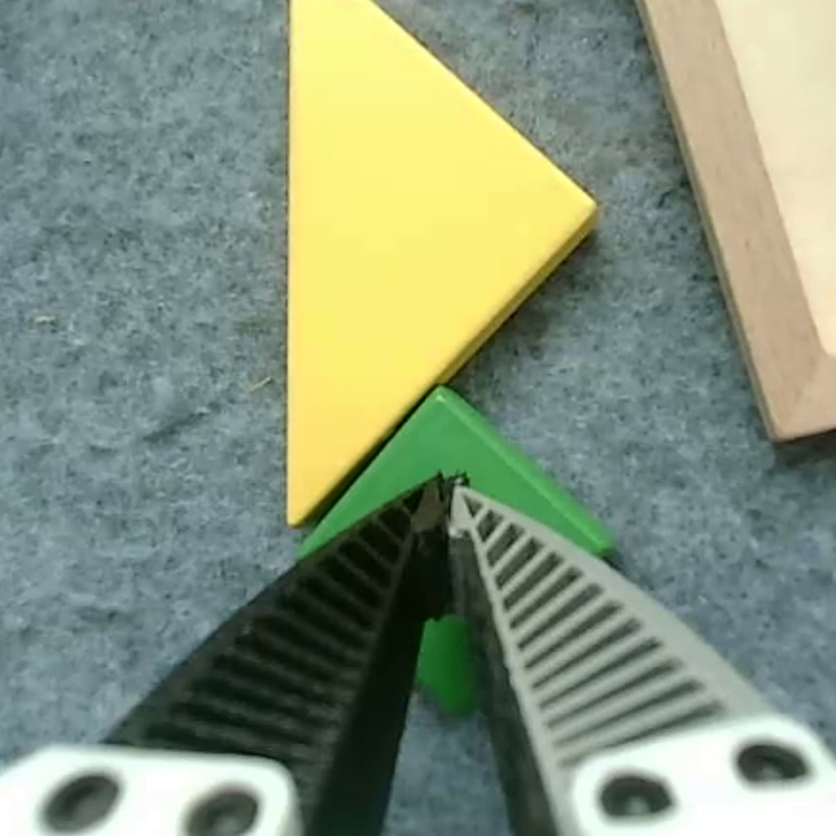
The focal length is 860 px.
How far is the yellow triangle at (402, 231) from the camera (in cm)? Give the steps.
True size: about 4.9 cm
Endpoints: (289, 230), (588, 233)
Apparent size = sqrt((588 - 289)^2 + (233 - 230)^2) = 299 px
Depth = focal length * true size / apparent size = 860 * 4.9 / 299 = 14.1 cm
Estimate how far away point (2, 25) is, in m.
0.17
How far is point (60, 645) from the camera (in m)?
0.15
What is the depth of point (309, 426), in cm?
14.1
